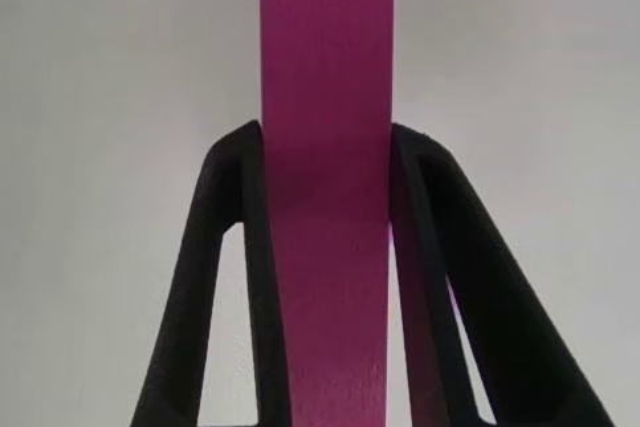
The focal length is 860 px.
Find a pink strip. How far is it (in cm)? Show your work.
Position in the image: (343, 53)
Edges: (264, 125), (390, 125)
Span in the image = 390 - 264 = 126 px
Actual span ≈ 1.7 cm
Distance = focal length · actual span / span in the image = 860 · 1.7 / 126 = 11.6 cm
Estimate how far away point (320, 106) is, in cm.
11.7
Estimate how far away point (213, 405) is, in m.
0.22
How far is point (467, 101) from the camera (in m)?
0.19
